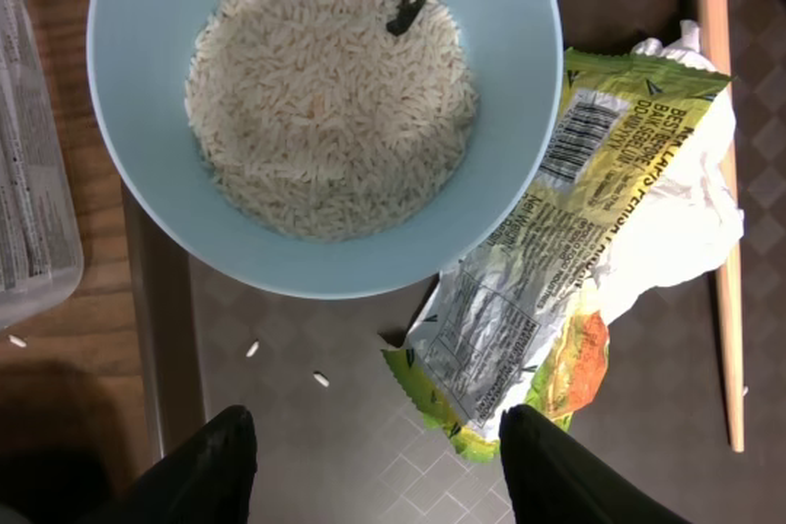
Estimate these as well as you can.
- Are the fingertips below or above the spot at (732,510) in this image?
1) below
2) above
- 2)
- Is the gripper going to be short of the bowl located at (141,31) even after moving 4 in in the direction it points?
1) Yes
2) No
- 2)
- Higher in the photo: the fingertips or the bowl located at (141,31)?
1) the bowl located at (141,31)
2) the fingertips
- 1)
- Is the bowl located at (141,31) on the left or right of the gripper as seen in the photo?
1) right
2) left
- 2)
